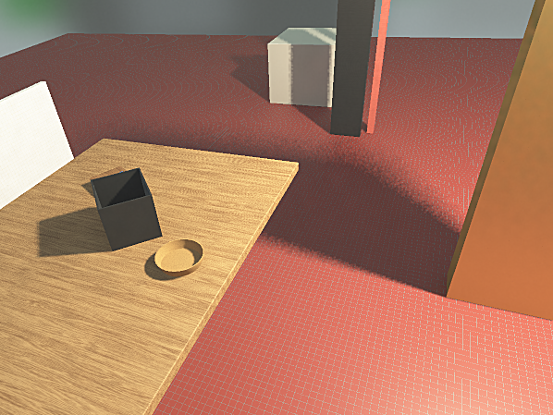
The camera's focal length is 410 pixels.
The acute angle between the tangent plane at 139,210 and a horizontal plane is 90°.
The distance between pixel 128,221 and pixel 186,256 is 170 mm.
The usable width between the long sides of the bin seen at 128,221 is 124 mm.
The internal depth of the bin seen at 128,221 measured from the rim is 126 mm.
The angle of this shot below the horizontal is 35°.
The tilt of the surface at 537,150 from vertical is 0°.
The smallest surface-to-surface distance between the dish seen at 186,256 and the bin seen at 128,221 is 63 mm.
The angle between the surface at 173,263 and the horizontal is 0°.
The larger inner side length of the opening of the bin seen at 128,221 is 151 mm.
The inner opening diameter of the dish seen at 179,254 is 114 mm.
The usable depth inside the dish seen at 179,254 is 22 mm.
